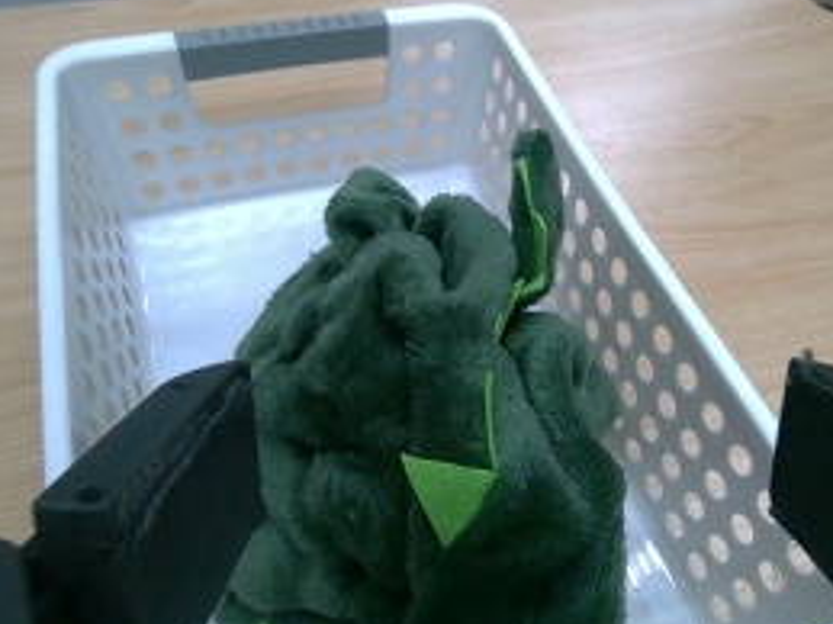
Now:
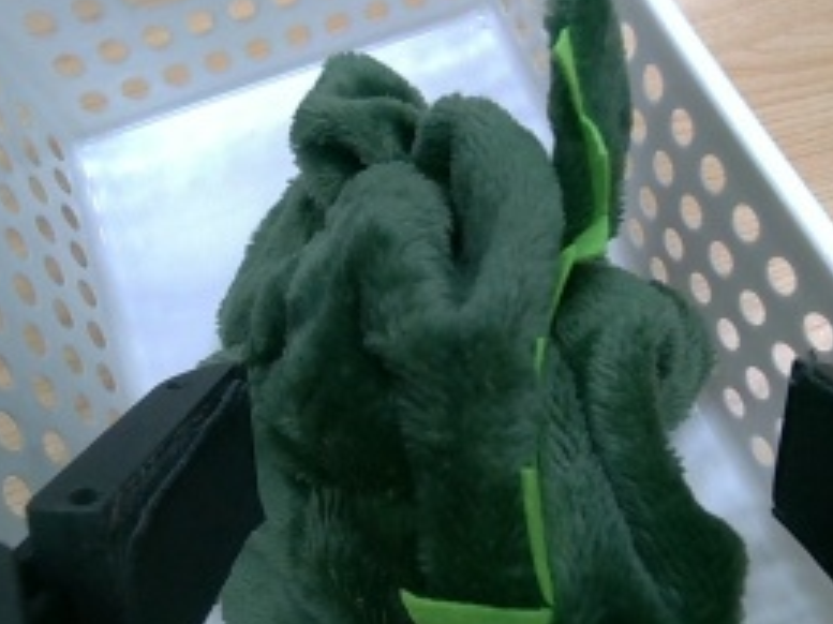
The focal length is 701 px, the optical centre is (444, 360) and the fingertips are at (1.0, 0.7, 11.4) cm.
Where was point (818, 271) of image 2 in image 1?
[684, 331]
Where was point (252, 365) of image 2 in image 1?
[277, 363]
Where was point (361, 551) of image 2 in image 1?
[357, 483]
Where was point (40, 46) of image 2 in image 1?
[127, 142]
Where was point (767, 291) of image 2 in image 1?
[653, 352]
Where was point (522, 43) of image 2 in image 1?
[488, 188]
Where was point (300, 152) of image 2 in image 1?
[331, 225]
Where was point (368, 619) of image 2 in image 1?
[357, 533]
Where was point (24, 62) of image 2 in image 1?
[112, 152]
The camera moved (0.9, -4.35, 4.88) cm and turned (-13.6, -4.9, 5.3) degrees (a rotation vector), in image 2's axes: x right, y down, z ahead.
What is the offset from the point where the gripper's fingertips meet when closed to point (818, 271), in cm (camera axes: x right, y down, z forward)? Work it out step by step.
Match in image 1: (684, 331)
Lens distortion: small
With the camera's turn undone = (684, 331) rotated by (13.6, 4.9, -5.3) degrees = (754, 128)
Shift in y = 128 - 271 = -143 px
Pixels from centre = 128 - 360 = -232 px
Depth = (focal length * move down - pixels from centre * move ahead) / shift = (701 * (-4.35) - (-232) * 4.88) / (-143) = (-3049.35 - (-1132.16)) / (-143) = -1917.19 / (-143) = 13.4 cm
Right of the camera = (x - centre x) * depth / focal length = (818 - 444) * 13.4 / 701 = 7.1 cm
Down from the camera = (y - centre y) * depth / focal length = (271 - 360) * 13.4 / 701 = -1.7 cm
Offset = (right, down, depth) - fingertips = (7.1, -1.7, 13.4) - (1.0, 0.7, 11.4) = (6.1, -2.4, 2.0) cm
Between the fingers? no
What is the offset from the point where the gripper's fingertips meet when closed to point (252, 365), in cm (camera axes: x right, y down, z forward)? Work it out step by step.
Match in image 1: (277, 363)
Lens distortion: small
With the camera's turn undone = (277, 363) rotated by (13.6, 4.9, -5.3) degrees = (329, 208)
Shift in y = 208 - 365 = -157 px
Pixels from centre = 208 - 360 = -152 px
Depth = (focal length * move down - pixels from centre * move ahead) / shift = (701 * (-4.35) - (-152) * 4.88) / (-157) = (-3049.35 - (-741.76)) / (-157) = -2307.59 / (-157) = 14.7 cm
Right of the camera = (x - centre x) * depth / focal length = (252 - 444) * 14.7 / 701 = -4.0 cm
Down from the camera = (y - centre y) * depth / focal length = (365 - 360) * 14.7 / 701 = 0.1 cm
Offset = (right, down, depth) - fingertips = (-4.0, 0.1, 14.7) - (1.0, 0.7, 11.4) = (-5.0, -0.6, 3.3) cm
Between the fingers? no
